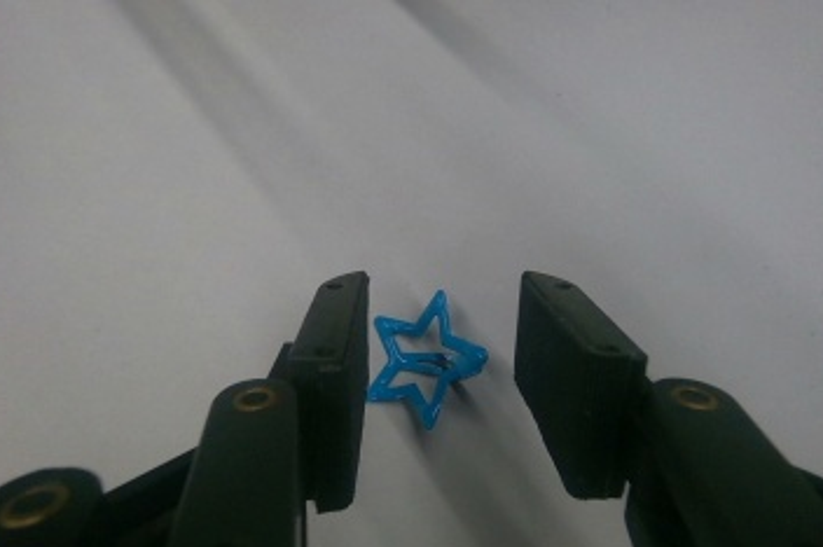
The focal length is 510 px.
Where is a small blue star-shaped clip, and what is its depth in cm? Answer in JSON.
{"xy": [450, 368], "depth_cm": 12.1}
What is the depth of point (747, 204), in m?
0.130
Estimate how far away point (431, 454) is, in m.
0.116
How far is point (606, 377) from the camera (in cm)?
7.0
